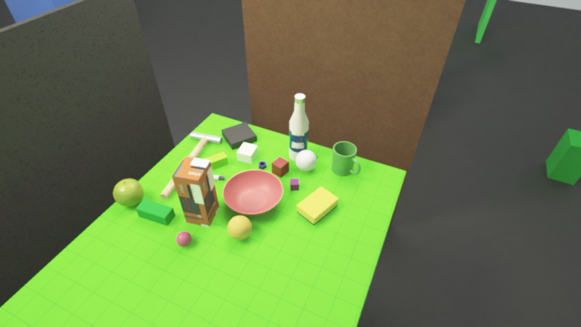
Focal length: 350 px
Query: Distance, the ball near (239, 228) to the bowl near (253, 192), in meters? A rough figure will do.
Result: about 0.18 metres
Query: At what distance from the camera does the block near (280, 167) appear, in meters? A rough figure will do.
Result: about 1.08 metres
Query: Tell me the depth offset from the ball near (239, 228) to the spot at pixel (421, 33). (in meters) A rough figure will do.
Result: about 0.24 metres
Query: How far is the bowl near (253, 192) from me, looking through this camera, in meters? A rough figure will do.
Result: about 1.05 metres
